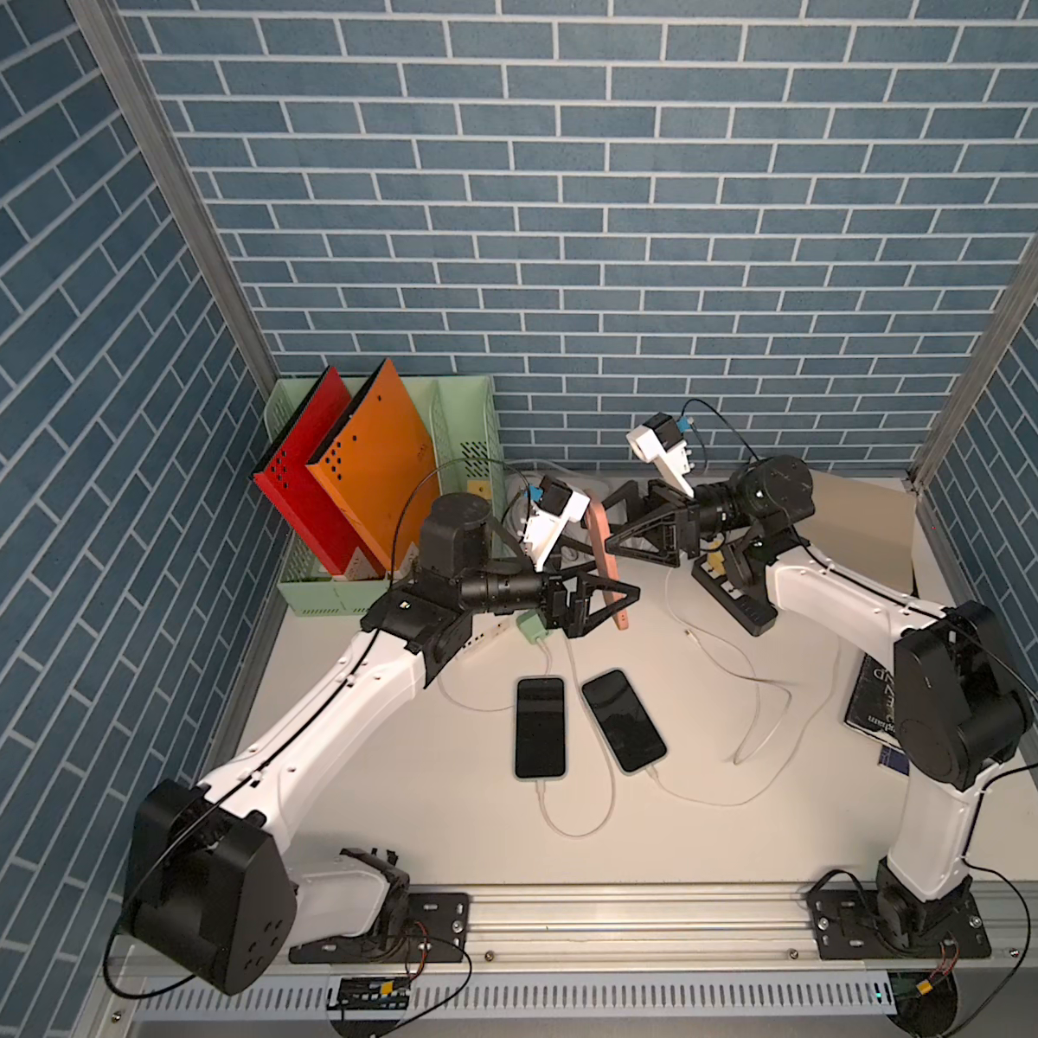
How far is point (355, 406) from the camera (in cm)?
87.9
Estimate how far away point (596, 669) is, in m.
0.96
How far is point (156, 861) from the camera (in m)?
0.39
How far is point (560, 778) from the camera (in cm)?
85.6
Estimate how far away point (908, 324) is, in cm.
103.0
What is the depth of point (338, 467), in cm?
83.9
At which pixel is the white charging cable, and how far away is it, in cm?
(752, 726), 92.1 cm
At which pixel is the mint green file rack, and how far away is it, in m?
(288, 396), 1.003 m
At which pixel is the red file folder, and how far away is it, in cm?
(286, 474), 83.6 cm
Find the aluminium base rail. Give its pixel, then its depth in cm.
(337, 924), 58.4 cm
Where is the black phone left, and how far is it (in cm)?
(540, 701), 93.7 cm
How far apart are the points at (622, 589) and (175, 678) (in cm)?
64.1
